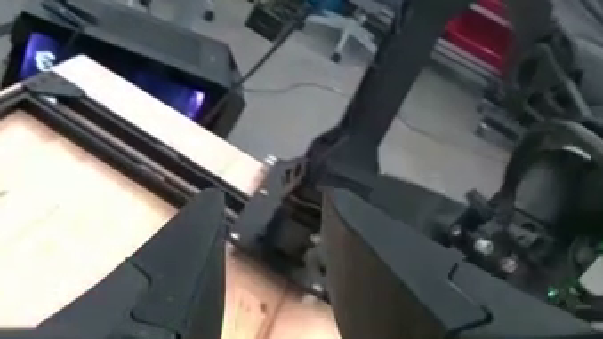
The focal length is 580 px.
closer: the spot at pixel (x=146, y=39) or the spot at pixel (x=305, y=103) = The spot at pixel (x=146, y=39)
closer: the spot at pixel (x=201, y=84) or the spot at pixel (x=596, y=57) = The spot at pixel (x=596, y=57)
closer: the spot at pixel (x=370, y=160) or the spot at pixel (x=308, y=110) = The spot at pixel (x=370, y=160)
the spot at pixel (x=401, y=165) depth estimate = 3.07 m
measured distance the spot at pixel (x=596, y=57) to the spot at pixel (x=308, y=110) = 2.81 m
